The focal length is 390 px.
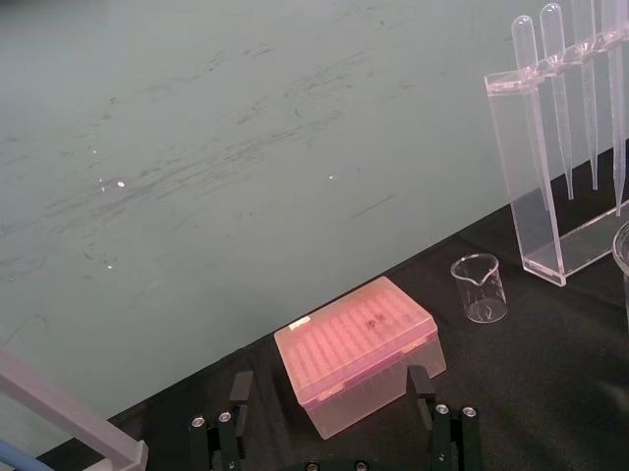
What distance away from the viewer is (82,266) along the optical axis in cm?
58.5

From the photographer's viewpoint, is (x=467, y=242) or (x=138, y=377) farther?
(x=138, y=377)

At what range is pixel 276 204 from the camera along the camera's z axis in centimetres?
64.8

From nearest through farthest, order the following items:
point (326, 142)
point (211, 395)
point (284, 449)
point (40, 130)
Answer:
point (284, 449)
point (211, 395)
point (40, 130)
point (326, 142)

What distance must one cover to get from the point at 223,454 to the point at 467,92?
722mm

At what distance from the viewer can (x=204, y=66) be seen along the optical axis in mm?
556

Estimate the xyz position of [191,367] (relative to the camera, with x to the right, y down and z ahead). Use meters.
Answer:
(-0.225, 0.234, 0.689)

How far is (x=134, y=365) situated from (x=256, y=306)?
0.743 feet

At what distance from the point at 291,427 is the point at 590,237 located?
0.986ft

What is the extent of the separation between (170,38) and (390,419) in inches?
21.38

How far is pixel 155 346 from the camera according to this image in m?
0.659

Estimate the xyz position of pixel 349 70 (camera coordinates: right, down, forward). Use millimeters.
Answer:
(50, -265, 621)

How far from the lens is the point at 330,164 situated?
0.656 m

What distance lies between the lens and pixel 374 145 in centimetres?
67.0

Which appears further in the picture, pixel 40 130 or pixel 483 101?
pixel 483 101

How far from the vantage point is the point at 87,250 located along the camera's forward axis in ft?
1.904

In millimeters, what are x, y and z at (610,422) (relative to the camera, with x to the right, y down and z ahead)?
(167, 107, 220)

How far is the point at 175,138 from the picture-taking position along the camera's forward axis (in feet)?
1.876

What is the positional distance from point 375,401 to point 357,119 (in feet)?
1.563

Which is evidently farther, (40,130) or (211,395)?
(40,130)

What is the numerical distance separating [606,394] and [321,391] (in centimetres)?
17.9

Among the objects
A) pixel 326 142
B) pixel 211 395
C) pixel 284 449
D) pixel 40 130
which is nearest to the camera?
pixel 284 449

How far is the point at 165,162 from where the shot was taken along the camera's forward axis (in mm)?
577
